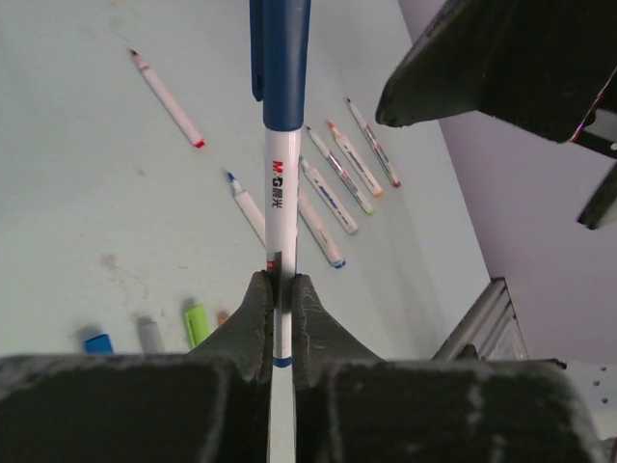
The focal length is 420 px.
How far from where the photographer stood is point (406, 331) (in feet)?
1.693

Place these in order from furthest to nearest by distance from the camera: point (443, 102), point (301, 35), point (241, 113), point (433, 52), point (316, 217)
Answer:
point (316, 217) > point (241, 113) > point (443, 102) > point (433, 52) > point (301, 35)

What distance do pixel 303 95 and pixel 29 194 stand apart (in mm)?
218

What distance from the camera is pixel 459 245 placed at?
67.6cm

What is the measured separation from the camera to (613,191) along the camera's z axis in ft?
0.297

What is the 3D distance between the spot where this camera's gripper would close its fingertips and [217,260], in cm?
19.7

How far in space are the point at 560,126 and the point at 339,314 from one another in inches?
12.06

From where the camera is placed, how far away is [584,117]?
15.3 cm

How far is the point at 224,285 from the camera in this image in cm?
33.4

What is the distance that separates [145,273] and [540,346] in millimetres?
756

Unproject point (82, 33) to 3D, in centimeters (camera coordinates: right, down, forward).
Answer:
(-16.2, -14.1, 28.7)

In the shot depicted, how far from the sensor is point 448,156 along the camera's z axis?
716 millimetres

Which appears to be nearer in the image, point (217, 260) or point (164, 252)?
point (164, 252)

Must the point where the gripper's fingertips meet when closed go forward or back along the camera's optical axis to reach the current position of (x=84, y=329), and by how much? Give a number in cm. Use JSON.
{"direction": "forward", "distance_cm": 10.3}

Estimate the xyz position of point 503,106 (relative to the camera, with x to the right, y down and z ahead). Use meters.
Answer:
(0.078, -0.050, 0.169)

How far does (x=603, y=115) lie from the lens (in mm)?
156

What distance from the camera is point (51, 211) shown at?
9.87 inches

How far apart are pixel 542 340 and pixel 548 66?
753mm

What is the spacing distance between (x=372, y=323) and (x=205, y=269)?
0.222 meters

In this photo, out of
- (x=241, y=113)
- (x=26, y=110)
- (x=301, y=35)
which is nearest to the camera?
(x=301, y=35)

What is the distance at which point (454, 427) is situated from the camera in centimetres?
3.2

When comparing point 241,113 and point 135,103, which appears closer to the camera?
point 135,103

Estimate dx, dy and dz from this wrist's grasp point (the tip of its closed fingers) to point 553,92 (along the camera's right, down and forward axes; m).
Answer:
(0.100, -0.070, 0.008)

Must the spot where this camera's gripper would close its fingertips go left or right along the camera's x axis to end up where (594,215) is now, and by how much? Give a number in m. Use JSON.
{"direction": "right", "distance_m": 0.071}

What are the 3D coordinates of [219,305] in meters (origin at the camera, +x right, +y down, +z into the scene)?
(-0.072, 0.059, 0.327)

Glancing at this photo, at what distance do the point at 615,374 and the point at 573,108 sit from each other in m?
0.373

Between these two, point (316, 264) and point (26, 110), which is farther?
point (316, 264)
